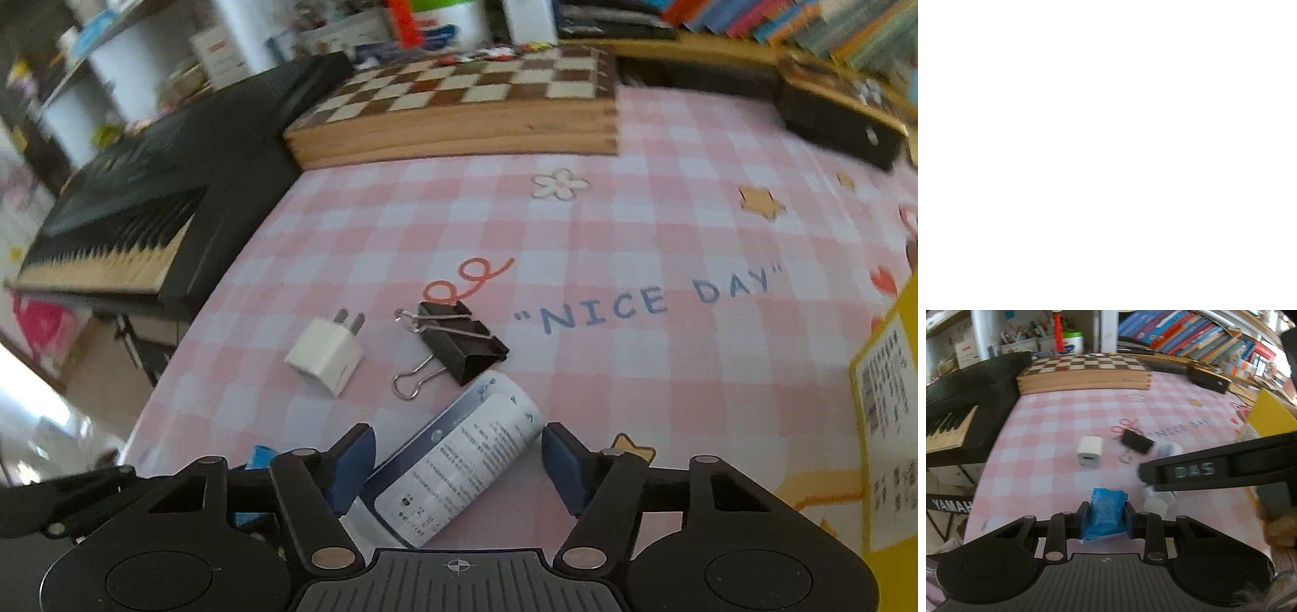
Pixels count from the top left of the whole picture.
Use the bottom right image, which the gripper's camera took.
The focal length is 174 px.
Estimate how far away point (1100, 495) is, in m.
0.141
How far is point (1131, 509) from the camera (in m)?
0.118
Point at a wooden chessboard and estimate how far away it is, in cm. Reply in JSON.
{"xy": [1086, 372], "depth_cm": 30.8}
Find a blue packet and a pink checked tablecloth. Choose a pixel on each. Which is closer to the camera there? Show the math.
Blue packet: at (1108, 509), depth ≈ 13.3 cm
Pink checked tablecloth: at (1056, 431), depth ≈ 24.7 cm
Depths: 13.3 < 24.7
Closer to the camera: blue packet
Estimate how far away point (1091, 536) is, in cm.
12.7
